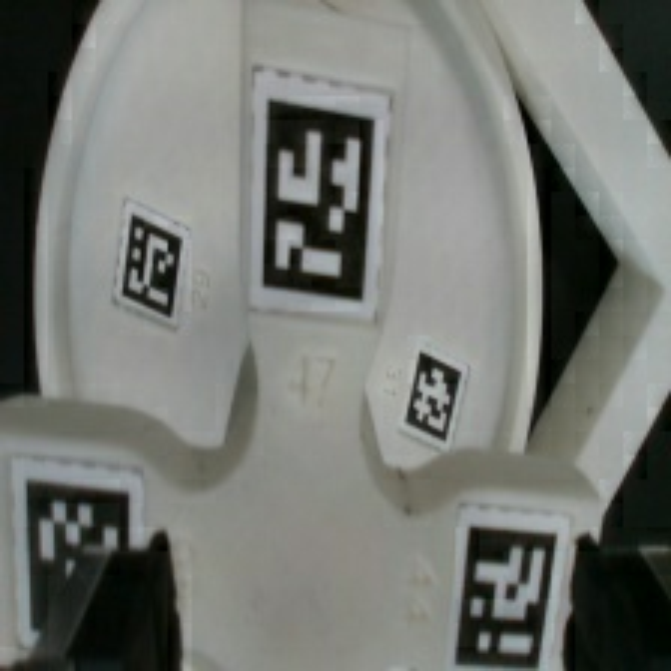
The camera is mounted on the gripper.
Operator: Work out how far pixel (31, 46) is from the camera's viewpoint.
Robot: The depth is 7.2 inches.
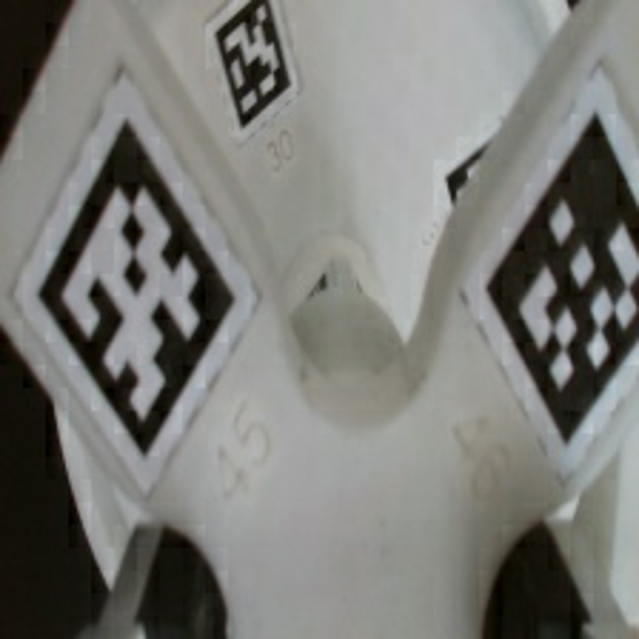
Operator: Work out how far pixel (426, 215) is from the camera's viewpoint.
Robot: The depth is 6.8 inches.
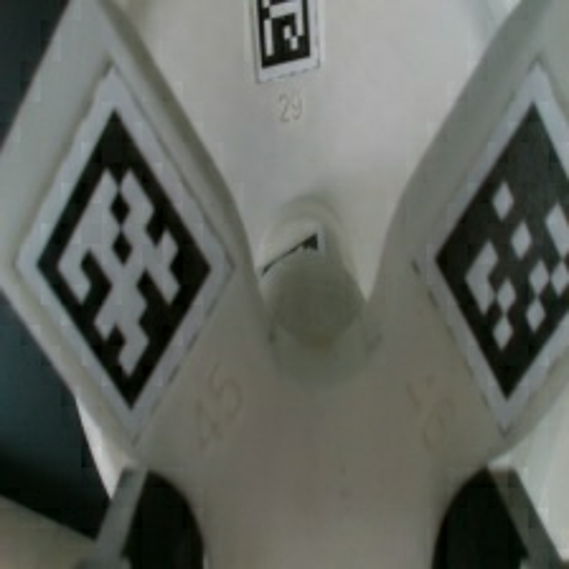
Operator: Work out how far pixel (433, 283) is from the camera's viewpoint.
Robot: The depth is 2.4 inches.
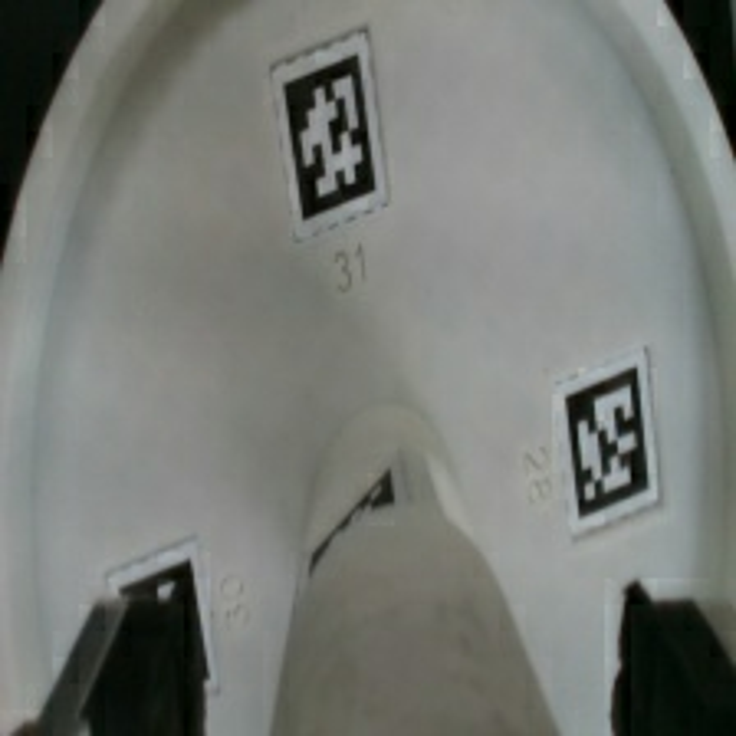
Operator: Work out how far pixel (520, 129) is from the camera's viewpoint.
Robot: The depth is 5.4 inches.
